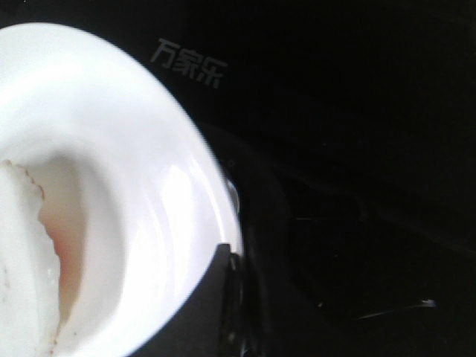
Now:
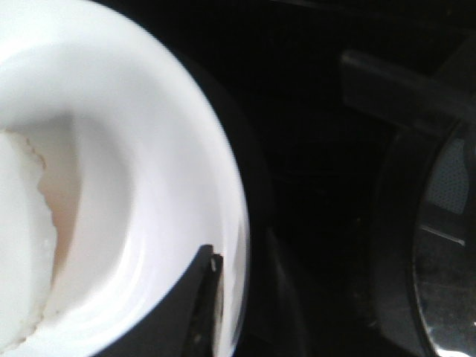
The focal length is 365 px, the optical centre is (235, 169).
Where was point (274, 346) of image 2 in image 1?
on the gripper
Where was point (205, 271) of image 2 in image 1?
on the gripper
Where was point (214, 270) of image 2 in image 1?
on the gripper
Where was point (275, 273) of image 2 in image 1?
on the gripper
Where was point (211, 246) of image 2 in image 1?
on the gripper
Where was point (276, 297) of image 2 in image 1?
on the gripper
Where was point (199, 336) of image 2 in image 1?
on the gripper
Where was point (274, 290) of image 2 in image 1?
on the gripper
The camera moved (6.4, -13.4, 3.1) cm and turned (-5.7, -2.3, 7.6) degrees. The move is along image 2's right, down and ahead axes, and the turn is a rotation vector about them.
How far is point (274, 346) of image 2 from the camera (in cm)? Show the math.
Same point in image 1: it moves with the camera, so can't triangulate
Estimated depth ≈ 9.8 cm
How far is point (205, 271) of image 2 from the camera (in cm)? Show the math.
Same point in image 1: it moves with the camera, so can't triangulate
Estimated depth ≈ 8.9 cm
